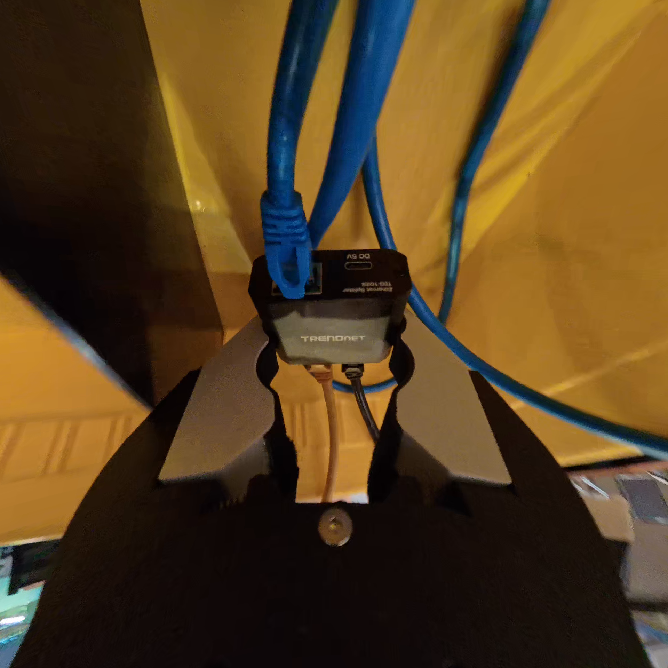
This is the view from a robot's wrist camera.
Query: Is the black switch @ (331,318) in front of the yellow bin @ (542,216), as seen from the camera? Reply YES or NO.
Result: YES.
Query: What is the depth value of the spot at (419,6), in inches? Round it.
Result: That's 3 in.
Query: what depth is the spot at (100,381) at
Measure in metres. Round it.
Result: 0.21 m.
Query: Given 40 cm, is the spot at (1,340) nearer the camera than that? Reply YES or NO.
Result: YES.
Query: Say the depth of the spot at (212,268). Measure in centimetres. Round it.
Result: 14 cm from the camera.
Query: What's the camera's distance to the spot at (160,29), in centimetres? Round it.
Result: About 7 cm from the camera.
